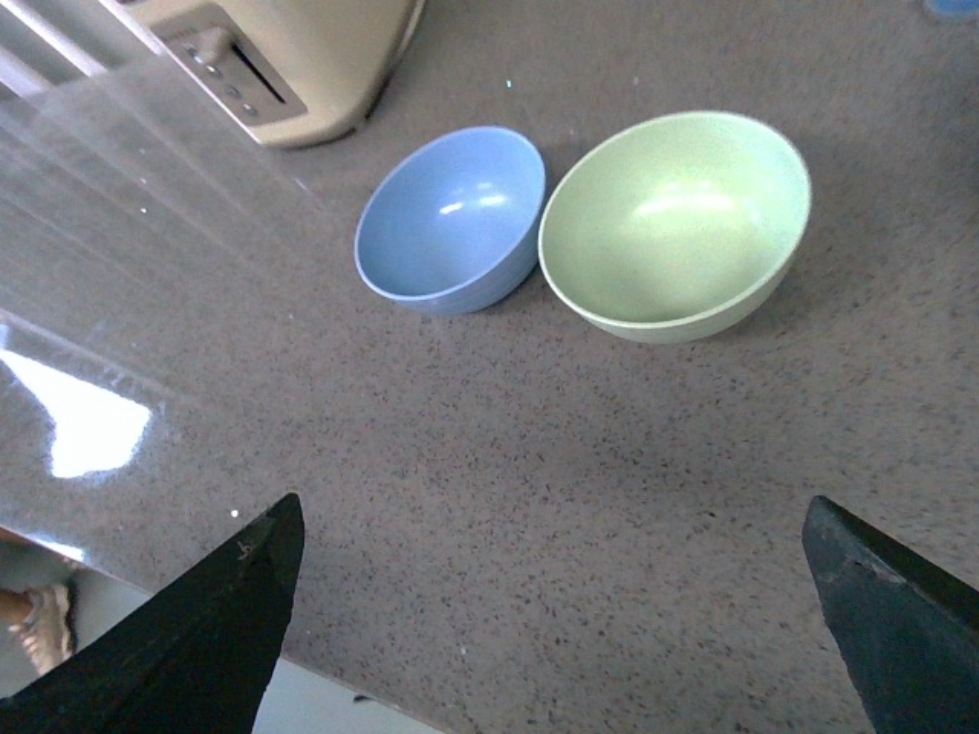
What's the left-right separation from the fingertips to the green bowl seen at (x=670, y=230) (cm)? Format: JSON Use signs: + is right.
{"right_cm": 9.7}
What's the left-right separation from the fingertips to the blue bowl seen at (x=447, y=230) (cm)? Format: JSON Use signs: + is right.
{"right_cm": -4.0}
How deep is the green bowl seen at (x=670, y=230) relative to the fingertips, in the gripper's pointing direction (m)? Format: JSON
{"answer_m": 0.277}
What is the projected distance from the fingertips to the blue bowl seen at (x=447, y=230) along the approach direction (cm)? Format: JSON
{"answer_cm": 35.1}
